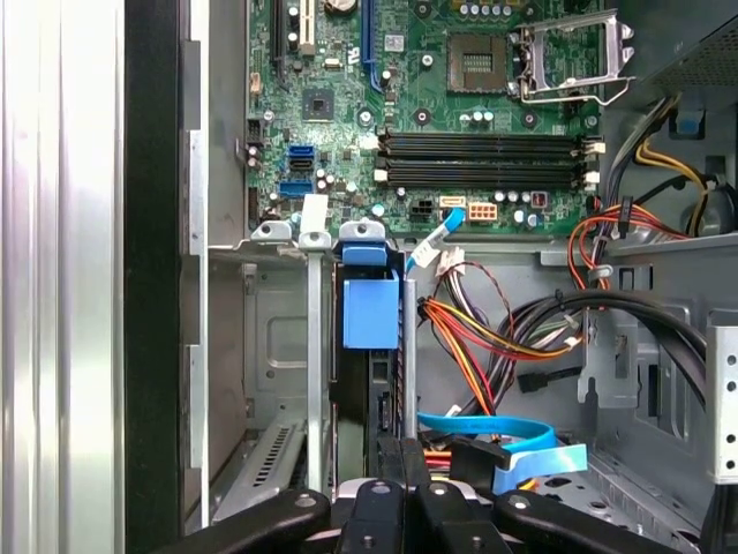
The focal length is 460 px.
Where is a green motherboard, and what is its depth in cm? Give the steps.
Position in the image: (406, 77)
Edges: (249, 117), (597, 117)
Size in the image = 597 - 249 = 348 px
Actual size: about 24.5 cm
Depth = focal length * actual size / size in the image = 460 * 24.5 / 348 = 32.4 cm
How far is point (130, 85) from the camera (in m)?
0.157
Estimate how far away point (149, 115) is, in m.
0.157
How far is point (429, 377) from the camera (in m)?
0.334
